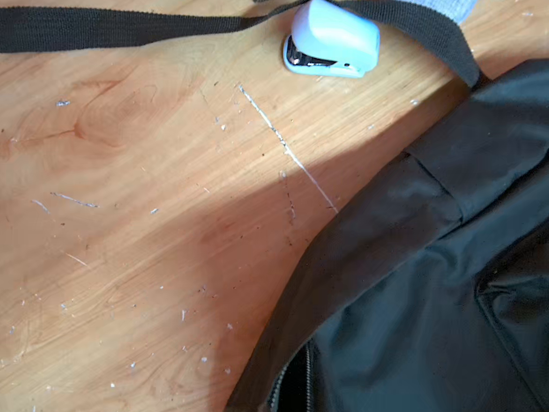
the on-screen vertical direction for getting the stapler near (332, 40) to the student bag near (469, 340) is down
Horizontal centring requires the student bag near (469, 340) to move toward the left.
The direction the strap near (105, 25) must move sideways to be horizontally centred in the image is right.
For the student bag near (469, 340) versus the strap near (105, 25) in the camera frame, the vertical direction is down.
To place the strap near (105, 25) at the stapler near (332, 40), the robot would have to move it horizontally to the right in the image.
